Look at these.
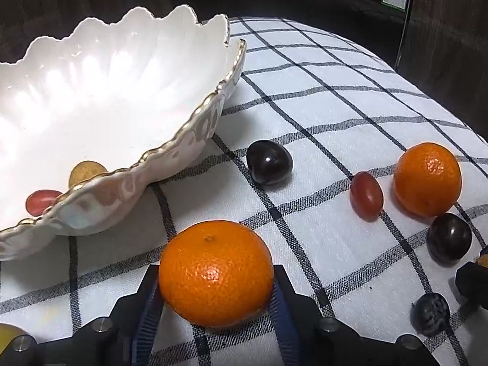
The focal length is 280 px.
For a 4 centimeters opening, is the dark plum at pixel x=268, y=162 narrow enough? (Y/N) Y
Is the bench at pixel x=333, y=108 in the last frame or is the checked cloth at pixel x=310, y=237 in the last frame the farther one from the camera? bench
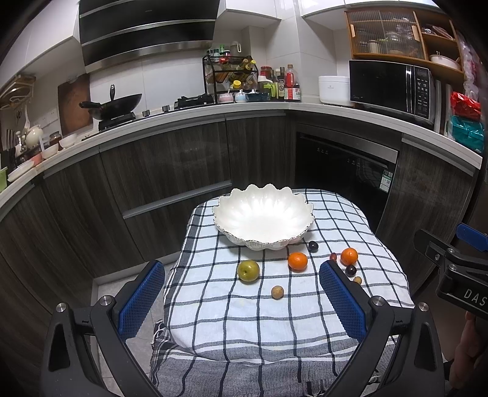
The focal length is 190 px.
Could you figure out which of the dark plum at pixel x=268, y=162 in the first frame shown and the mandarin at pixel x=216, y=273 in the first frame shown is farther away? dark plum
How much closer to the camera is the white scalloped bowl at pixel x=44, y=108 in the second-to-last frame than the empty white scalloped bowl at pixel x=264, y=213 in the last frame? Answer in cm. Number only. 35.5
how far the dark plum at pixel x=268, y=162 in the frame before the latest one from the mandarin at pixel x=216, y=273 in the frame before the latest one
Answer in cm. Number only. 8.2
